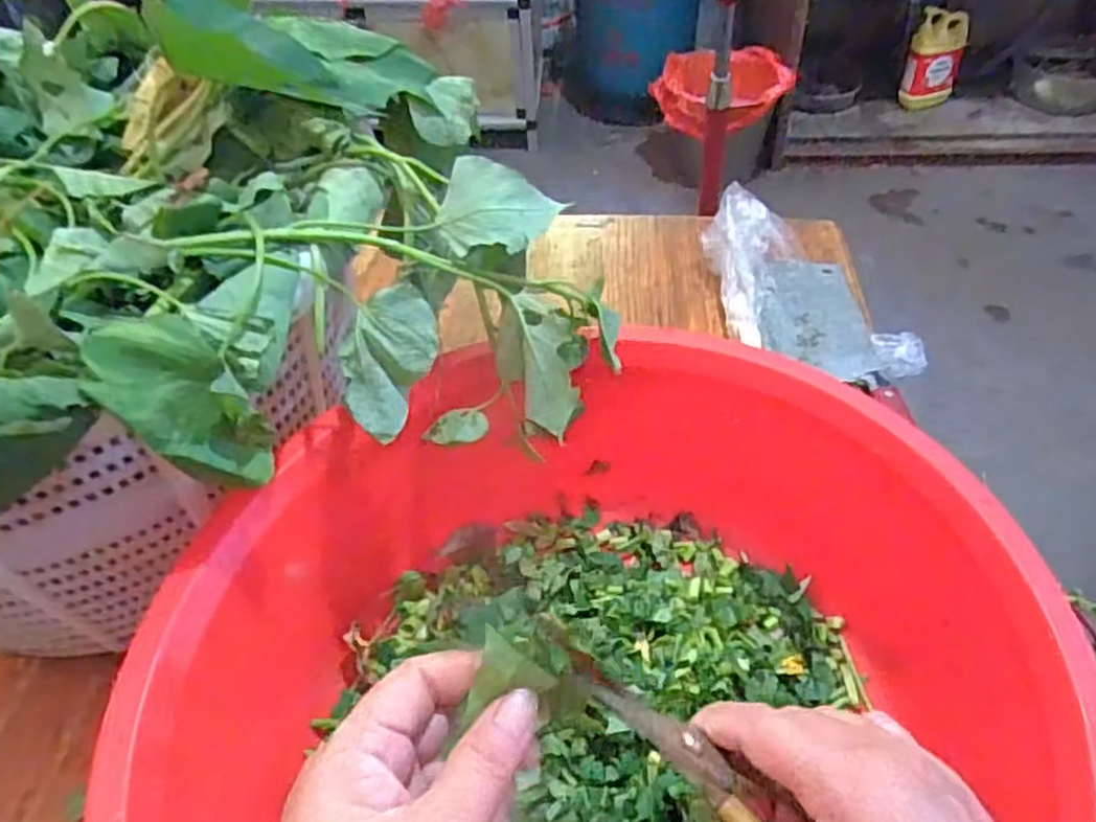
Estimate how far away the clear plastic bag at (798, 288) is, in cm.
68.5
